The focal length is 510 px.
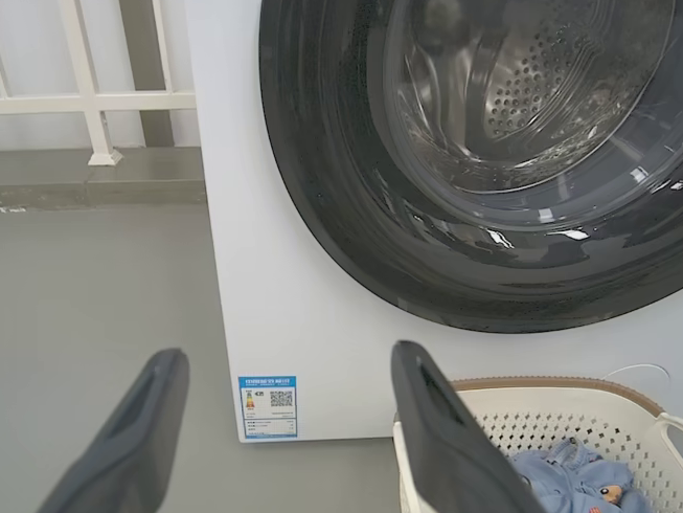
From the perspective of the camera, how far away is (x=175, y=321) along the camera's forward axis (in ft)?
2.73

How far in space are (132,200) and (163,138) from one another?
0.20 metres

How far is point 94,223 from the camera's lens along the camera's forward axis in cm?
112.3

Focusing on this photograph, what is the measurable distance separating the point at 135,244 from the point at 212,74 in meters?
0.75

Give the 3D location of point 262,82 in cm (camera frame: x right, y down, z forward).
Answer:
(-5.9, -12.6, 37.5)

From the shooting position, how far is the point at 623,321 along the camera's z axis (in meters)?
0.57

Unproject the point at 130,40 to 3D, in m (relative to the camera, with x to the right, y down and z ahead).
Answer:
(-0.472, -0.482, 1.123)

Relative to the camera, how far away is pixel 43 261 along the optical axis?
98.4cm

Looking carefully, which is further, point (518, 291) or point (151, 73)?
point (151, 73)

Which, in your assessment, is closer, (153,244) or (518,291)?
(518,291)

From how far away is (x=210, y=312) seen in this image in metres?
0.85

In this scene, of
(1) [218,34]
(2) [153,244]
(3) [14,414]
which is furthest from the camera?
(2) [153,244]

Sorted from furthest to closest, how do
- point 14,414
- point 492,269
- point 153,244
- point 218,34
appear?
point 153,244, point 14,414, point 492,269, point 218,34

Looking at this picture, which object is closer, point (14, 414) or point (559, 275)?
point (559, 275)

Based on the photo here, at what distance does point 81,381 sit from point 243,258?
0.41m

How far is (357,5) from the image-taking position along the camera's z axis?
37.1 centimetres

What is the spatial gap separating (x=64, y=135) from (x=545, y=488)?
53.42 inches

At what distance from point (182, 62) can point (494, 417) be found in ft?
3.30

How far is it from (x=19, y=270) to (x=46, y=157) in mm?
468

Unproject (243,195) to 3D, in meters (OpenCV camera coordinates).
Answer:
(-0.086, -0.052, 0.442)

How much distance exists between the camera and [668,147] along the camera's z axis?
0.48 meters

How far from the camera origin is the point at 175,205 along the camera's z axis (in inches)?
47.09

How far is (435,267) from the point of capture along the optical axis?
18.51 inches
